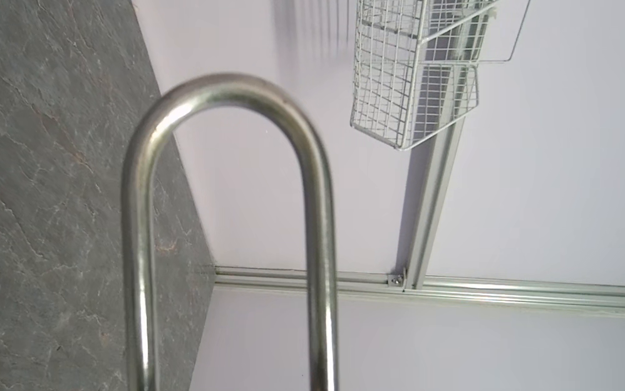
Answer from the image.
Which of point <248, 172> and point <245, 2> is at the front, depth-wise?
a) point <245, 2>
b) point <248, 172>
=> a) point <245, 2>
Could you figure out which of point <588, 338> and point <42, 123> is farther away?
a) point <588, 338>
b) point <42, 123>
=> a) point <588, 338>
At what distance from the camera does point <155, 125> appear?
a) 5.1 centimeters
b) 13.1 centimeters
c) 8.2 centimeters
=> c) 8.2 centimeters
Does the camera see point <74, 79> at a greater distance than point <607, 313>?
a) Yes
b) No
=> b) No
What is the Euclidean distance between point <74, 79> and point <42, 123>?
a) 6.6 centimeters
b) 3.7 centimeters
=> a) 6.6 centimeters
